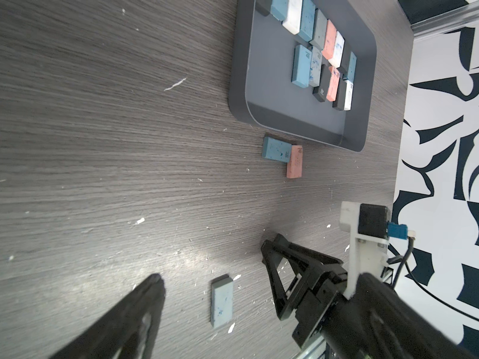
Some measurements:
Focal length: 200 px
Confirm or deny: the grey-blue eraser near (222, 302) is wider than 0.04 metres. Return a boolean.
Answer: False
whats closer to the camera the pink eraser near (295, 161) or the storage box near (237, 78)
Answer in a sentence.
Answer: Comparing how far the pink eraser near (295, 161) and the storage box near (237, 78) are from the camera, the nearer is the storage box.
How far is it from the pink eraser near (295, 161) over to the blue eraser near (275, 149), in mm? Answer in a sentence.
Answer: The Euclidean distance from the pink eraser near (295, 161) to the blue eraser near (275, 149) measures 43 millimetres.
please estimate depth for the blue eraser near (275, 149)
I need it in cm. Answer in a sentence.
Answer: The camera is separated from the blue eraser near (275, 149) by 25.7 centimetres.
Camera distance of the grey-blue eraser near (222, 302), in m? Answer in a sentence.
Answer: The distance from the camera to the grey-blue eraser near (222, 302) is 0.227 metres.
